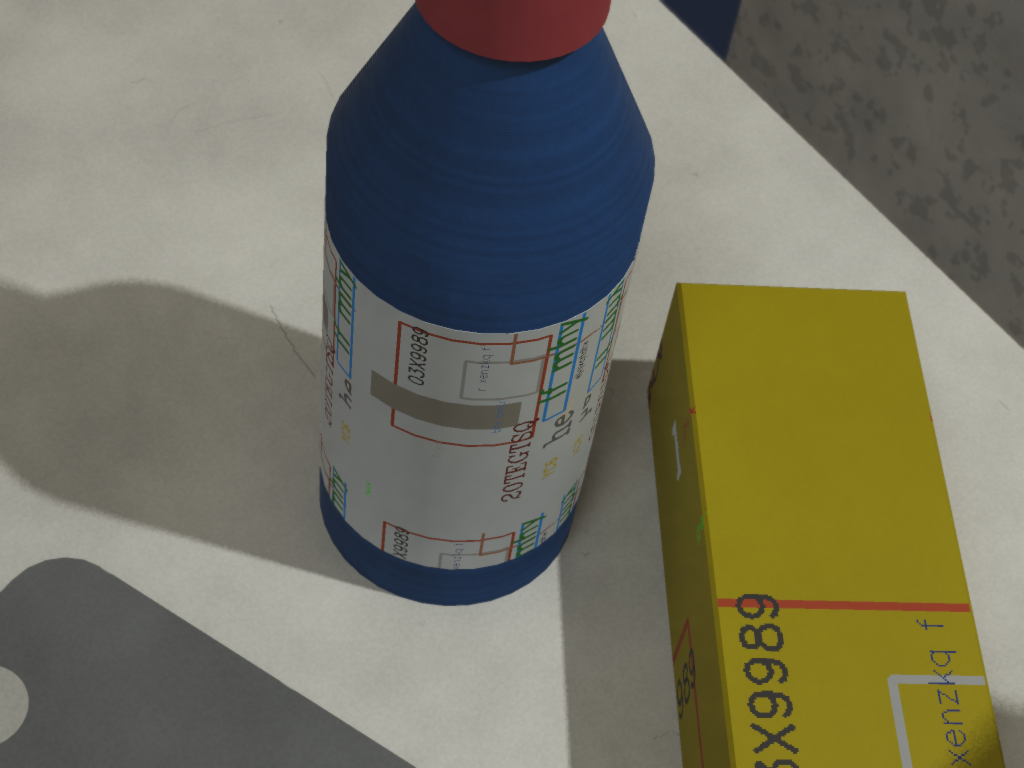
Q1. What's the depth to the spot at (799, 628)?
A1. 12.7 in

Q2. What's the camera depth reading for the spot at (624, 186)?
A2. 11.2 in

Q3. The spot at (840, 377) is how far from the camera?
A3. 14.1 in

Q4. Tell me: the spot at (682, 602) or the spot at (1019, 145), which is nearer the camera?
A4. the spot at (682, 602)

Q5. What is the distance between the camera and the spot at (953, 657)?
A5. 12.7 in

